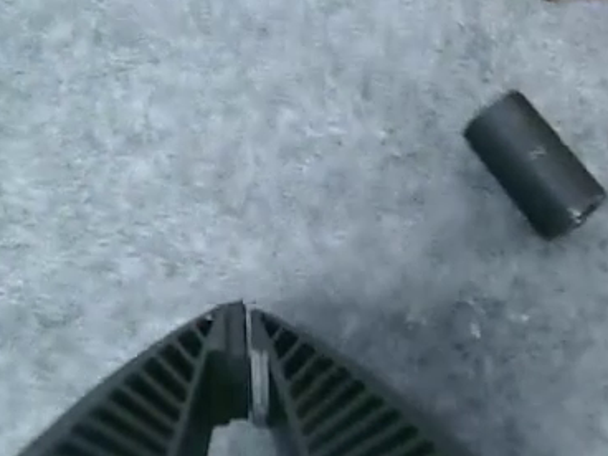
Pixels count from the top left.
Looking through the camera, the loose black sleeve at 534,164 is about 7in away.
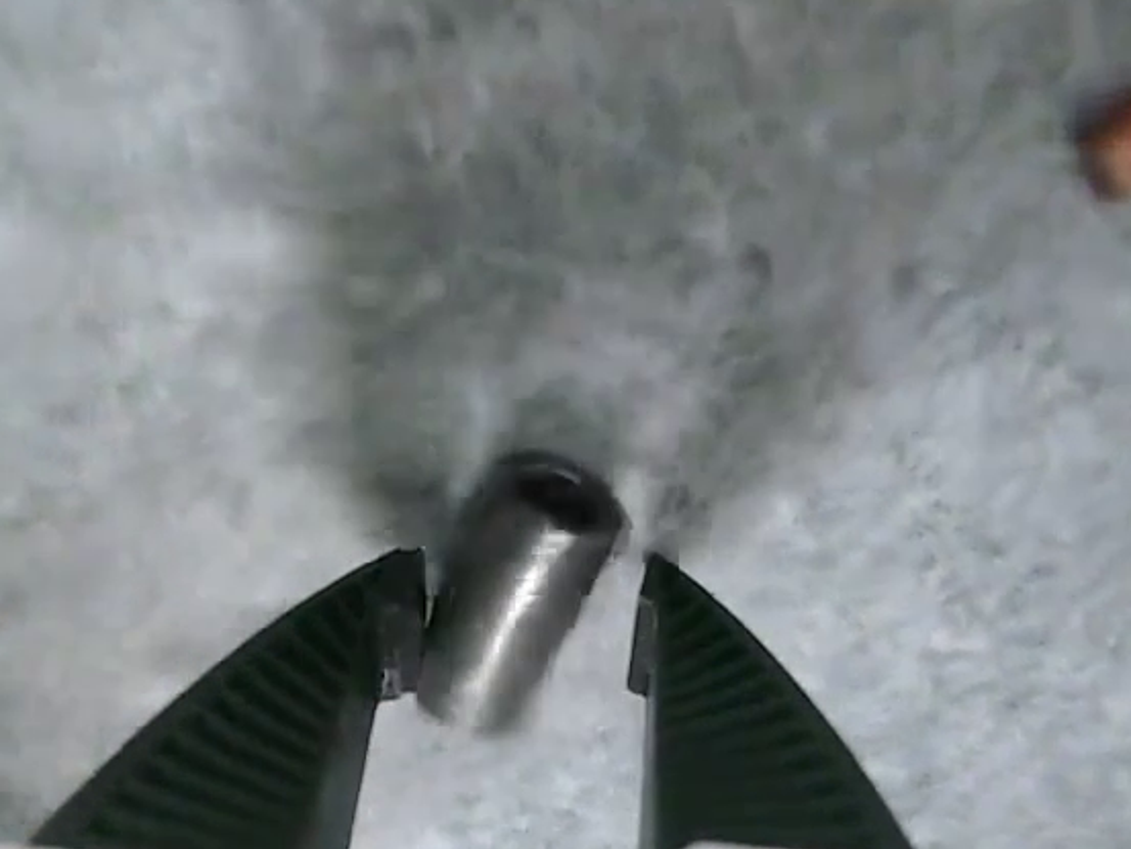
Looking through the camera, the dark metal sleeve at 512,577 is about 4in away.
